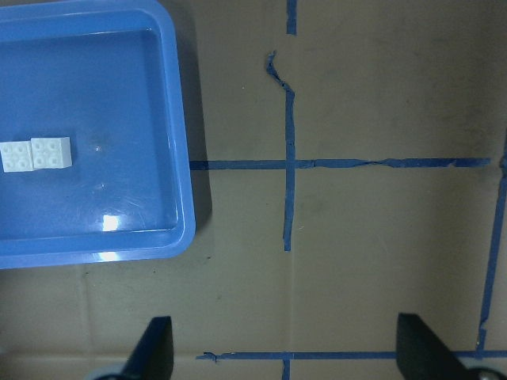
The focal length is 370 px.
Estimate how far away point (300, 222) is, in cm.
42.0
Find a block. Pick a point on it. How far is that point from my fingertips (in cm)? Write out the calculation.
Where the fingertips would meet: at (283, 325), depth ≈ 16.0 cm
Block: at (51, 152), depth ≈ 39.0 cm
Ahead = object depth − fingertip depth = 39.0 − 16.0 = 23.0 cm
Right of the fingertips ≈ -23.1 cm
Down from the fingertips ≈ -9.8 cm
Distance = √(ahead² + right² + down²) = √(23.0² + (-23.1)² + (-9.8)²) = 34.0 cm
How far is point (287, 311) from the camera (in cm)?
44.3
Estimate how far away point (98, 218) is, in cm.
42.2
